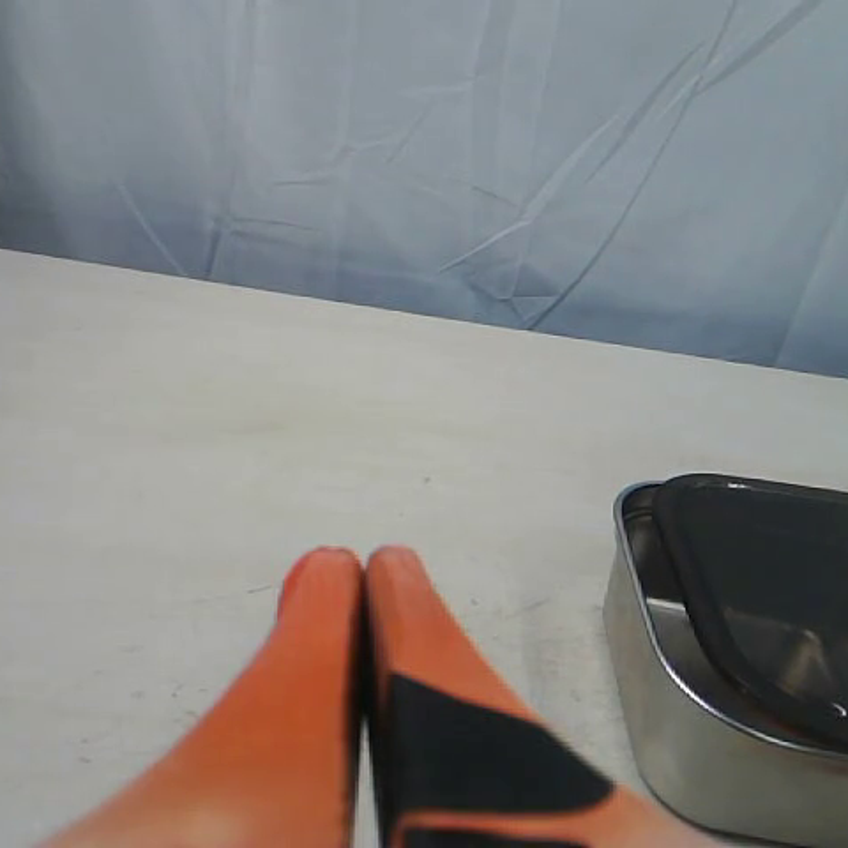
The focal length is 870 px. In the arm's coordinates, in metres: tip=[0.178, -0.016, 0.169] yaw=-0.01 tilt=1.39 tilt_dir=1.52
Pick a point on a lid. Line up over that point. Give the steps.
Lid: pixel (801, 578)
Spot straight below the gripper: below the image
Gap right in the image ≈ 0.215 m
Gap up in the image ≈ 0.183 m
Image right, in the arm's axes = (cos(yaw), sin(yaw)) = (cos(-0.01), sin(-0.01)) = (1.000, -0.010)
Image up, in the arm's axes = (-sin(yaw), cos(yaw)) = (0.010, 1.000)
Move = gap right * image right + gap up * image up = 0.215 * (1.000, -0.010) + 0.183 * (0.010, 1.000) = (0.217, 0.181) m
Goal = tip + move = (0.178, -0.016) + (0.217, 0.181) = (0.395, 0.165) m
Length of the move = sqrt(0.217^2 + 0.181^2) = 0.283 m
Lined up before the move (within 0.02 m)? 0.283 >= 0.02, so no
